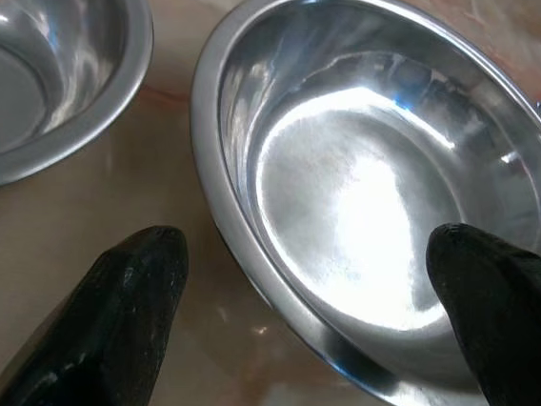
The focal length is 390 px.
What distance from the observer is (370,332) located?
0.14m

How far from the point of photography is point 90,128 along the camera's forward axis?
0.313 ft

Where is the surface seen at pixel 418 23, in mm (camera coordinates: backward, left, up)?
(-170, -65, 79)

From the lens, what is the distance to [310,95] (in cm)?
17.6

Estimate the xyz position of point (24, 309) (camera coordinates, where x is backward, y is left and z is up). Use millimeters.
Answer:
(-103, 65, -28)

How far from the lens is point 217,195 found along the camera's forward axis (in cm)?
9.6

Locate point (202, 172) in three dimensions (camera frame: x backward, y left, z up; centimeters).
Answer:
(-9.9, 1.7, 0.8)

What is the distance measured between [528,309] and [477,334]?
0.02m

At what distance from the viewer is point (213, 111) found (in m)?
0.11

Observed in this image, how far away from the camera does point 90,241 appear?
0.383ft

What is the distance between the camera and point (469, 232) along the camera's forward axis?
8.9cm

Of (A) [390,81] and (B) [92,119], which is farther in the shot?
(A) [390,81]

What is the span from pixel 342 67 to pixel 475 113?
69 millimetres

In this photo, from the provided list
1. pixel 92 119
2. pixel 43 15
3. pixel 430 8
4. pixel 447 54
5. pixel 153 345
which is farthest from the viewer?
pixel 430 8

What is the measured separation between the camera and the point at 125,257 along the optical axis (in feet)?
0.24

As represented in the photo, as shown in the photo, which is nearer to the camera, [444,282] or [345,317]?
[444,282]

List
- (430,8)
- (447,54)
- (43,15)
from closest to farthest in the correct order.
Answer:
1. (43,15)
2. (447,54)
3. (430,8)

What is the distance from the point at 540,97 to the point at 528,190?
153mm

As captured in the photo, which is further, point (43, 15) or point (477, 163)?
point (477, 163)

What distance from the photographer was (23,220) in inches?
4.47

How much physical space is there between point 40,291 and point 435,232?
107 millimetres

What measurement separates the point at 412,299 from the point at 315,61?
0.11m

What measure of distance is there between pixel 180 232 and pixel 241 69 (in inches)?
2.61
